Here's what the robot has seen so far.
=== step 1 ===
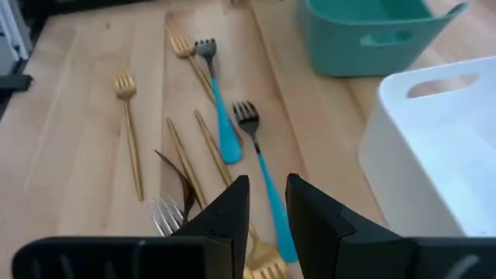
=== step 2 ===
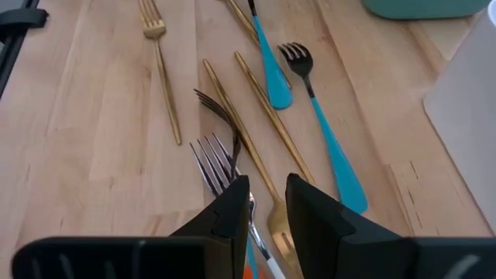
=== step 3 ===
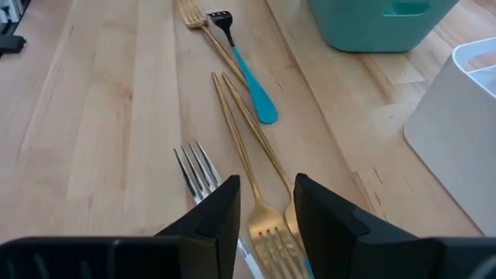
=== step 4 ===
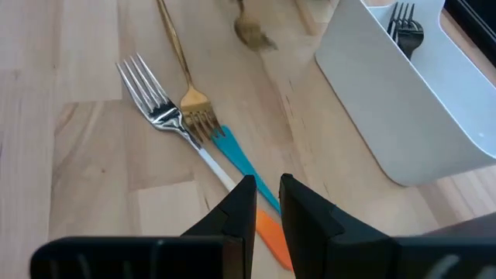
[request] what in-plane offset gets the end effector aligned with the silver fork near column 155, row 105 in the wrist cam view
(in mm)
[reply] left: 86, then up: 11
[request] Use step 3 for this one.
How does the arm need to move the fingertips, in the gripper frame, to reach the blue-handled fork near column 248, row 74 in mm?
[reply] left: 9, then up: 28, then forward: 183
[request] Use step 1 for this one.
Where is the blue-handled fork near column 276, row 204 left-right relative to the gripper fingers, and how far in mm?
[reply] right: 15
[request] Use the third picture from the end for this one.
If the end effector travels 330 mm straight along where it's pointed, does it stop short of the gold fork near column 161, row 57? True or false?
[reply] false
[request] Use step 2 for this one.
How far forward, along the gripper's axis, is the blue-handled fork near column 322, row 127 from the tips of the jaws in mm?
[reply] 102
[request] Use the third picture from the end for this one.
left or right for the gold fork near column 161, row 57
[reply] left
